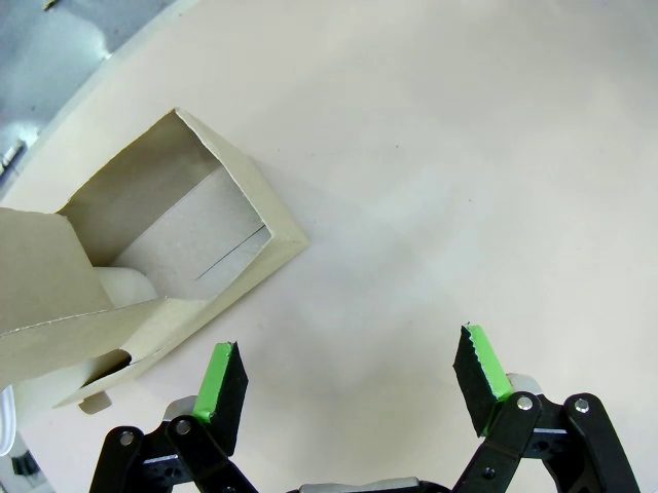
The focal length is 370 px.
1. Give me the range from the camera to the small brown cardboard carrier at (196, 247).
Roughly 25.6 cm.
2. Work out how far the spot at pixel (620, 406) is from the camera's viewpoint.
Its depth is about 20.5 cm.
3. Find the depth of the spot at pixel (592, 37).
Maybe 22.2 cm.
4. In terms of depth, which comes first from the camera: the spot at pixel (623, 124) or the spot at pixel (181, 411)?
The spot at pixel (181, 411) sits closer.
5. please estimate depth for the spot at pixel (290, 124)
I'd say 25.2 cm.
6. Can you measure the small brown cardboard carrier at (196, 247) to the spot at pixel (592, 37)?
Straight line: 37.0 cm.
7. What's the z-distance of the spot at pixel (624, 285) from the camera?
It's about 21.1 cm away.
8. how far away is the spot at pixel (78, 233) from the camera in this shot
Roughly 20.1 cm from the viewpoint.
